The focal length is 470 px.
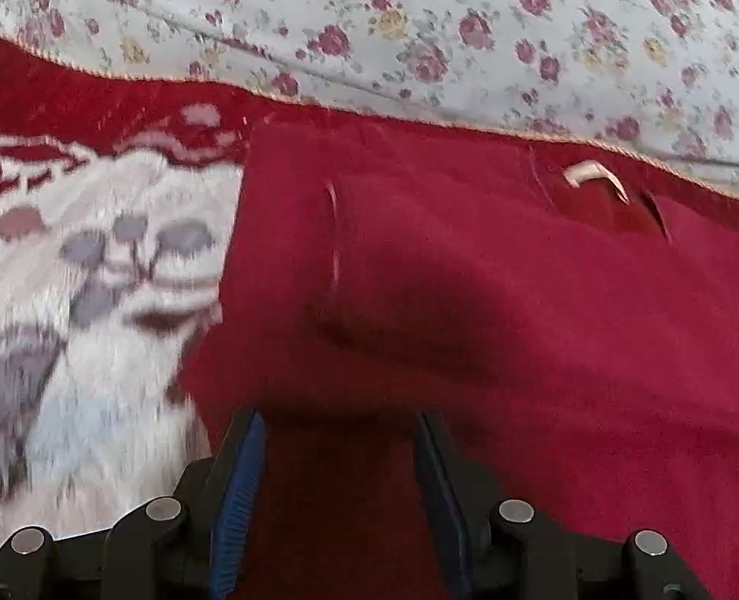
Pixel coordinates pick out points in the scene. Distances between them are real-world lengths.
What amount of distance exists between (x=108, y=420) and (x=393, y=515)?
10.1cm

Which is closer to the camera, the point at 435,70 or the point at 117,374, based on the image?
the point at 117,374

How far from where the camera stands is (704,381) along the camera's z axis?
0.171 meters

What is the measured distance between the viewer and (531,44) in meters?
0.313

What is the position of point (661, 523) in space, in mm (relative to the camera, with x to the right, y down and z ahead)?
(107, 79, 129)

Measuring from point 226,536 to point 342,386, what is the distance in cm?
7.5

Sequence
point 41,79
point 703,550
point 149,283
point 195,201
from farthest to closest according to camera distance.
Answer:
1. point 41,79
2. point 195,201
3. point 149,283
4. point 703,550

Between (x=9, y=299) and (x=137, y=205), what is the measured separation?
0.262 ft

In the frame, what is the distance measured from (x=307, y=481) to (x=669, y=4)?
0.465m

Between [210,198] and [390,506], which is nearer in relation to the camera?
[390,506]

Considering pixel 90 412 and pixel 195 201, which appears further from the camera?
pixel 195 201

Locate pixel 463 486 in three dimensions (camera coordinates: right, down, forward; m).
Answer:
(0.019, 0.036, 0.085)

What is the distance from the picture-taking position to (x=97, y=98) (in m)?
0.302

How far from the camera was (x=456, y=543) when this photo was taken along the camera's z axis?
7.4 cm

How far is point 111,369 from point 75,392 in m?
0.017

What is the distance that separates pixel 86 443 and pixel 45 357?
0.042 metres

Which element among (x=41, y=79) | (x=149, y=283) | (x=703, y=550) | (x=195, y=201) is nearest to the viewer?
(x=703, y=550)

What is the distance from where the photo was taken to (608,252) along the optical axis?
8.54 inches

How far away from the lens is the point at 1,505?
0.108 m

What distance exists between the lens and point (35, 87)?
0.922 feet

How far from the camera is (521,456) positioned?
0.460ft

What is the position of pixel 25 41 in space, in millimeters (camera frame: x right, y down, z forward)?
(-311, -246, 292)

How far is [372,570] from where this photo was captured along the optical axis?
4.45 inches
